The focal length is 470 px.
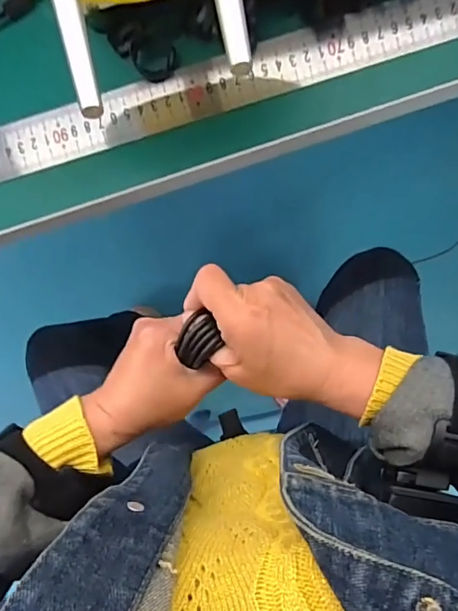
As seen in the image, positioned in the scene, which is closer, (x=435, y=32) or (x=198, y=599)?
(x=198, y=599)

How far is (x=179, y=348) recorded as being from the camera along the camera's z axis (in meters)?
0.310

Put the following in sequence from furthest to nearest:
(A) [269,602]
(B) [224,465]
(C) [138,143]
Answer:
1. (C) [138,143]
2. (B) [224,465]
3. (A) [269,602]

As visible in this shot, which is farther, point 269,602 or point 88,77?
point 88,77

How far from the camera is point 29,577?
0.490 feet

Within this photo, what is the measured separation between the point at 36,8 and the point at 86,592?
397 millimetres

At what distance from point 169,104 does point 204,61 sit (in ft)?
0.124

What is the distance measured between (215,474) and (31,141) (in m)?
0.270

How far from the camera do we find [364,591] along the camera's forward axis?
13.6cm

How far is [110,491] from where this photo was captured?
21.5 centimetres

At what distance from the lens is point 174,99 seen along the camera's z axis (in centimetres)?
36.8

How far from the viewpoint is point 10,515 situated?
0.272 metres

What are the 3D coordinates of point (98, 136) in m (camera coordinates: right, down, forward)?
(-0.090, -0.111, 0.372)

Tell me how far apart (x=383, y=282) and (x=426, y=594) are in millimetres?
466

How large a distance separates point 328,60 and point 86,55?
0.219m

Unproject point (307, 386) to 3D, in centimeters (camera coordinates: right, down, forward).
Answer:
(4.9, 5.3, 28.5)

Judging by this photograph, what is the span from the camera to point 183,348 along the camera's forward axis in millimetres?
310

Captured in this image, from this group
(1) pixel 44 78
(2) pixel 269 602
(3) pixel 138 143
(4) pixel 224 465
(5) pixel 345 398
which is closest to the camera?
(2) pixel 269 602

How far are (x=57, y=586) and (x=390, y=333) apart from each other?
456mm

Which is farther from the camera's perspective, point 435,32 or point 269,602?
point 435,32

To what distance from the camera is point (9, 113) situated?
0.412m

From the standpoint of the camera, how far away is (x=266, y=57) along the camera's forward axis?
36.4 cm

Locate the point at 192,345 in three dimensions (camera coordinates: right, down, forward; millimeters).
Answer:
(-23, 29, 307)
